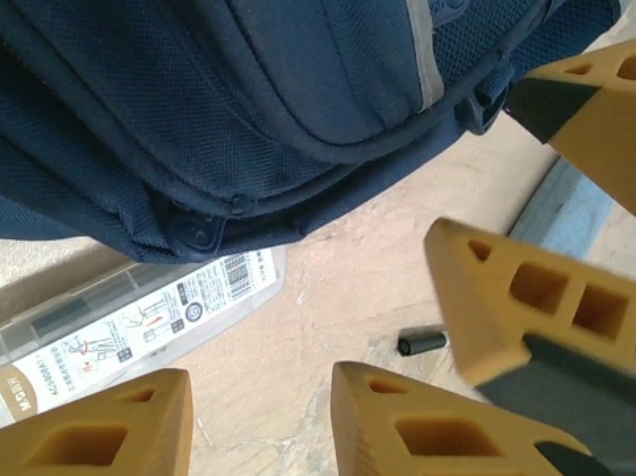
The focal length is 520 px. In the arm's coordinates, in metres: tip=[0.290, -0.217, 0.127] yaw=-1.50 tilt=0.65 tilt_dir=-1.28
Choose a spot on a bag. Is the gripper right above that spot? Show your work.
Bag: pixel (233, 94)
Spot straight below the gripper: (67, 215)
Gap right in the picture ~ 0.014 m
Gap up in the picture ~ 0.049 m
Picture right, in the arm's axes = (cos(yaw), sin(yaw)) = (cos(-1.50), sin(-1.50)) = (0.071, -0.997)
Picture up, in the arm's axes = (-sin(yaw), cos(yaw)) = (0.997, 0.071)
Move = gap right * picture right + gap up * picture up = 0.014 * (0.071, -0.997) + 0.049 * (0.997, 0.071) = (0.050, -0.010) m
Target = tip + move = (0.290, -0.217) + (0.050, -0.010) = (0.340, -0.227) m
Distance to move = sqrt(0.050**2 + (-0.010)**2) = 0.051 m
Lined up (within 0.02 m)? 0.051 >= 0.02, so no
